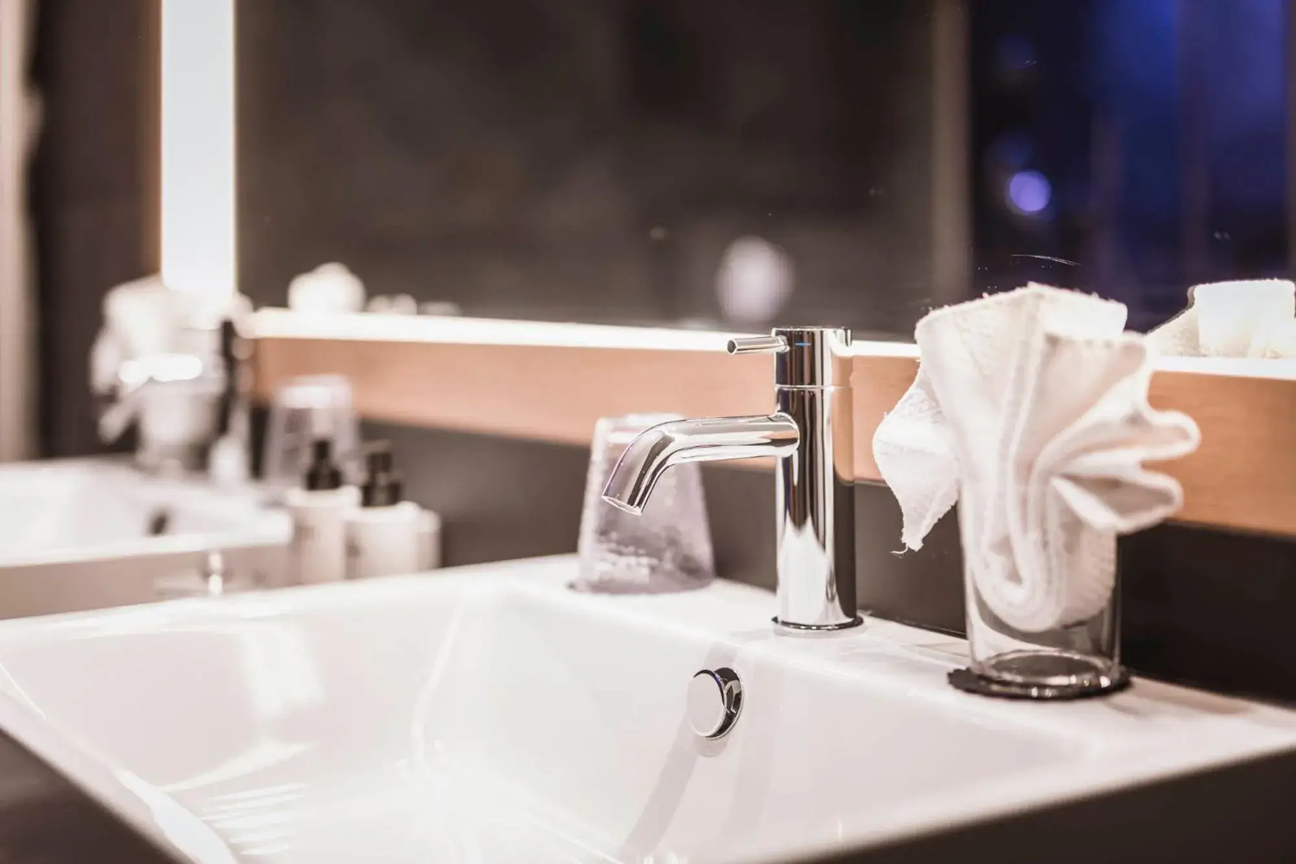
The white folded towel seen at x=1031, y=448 and the faucet base: which one is nearer to the camera?
The white folded towel
What's the depth to the clear glass tumbler seen at x=1041, y=650? I need it in cm. Roughly is fine. Say it as you would aloud.
One hundred six centimetres
What's the range from the camera to the curved faucet spout? I need it in cm. Roughly is fine. Say it as you would aloud.
One hundred fifteen centimetres
Camera-to-chrome faucet range? I need it in cm. Roughly is fine. Say it as you would aloud.
One hundred twenty-one centimetres
What distance is the point at x=242, y=733 from the camera at? I need it in cm. Roughly is fine. Say it as you would aloud.
One hundred twenty-seven centimetres
Depth check: is the point at x=315, y=419 in front of the point at x=739, y=654 from the camera's point of view?
Nope
Give me the range from the camera to the point at x=954, y=169. I need it in cm. Roughly is fine. Say it as you would aloud.
One hundred twenty-seven centimetres
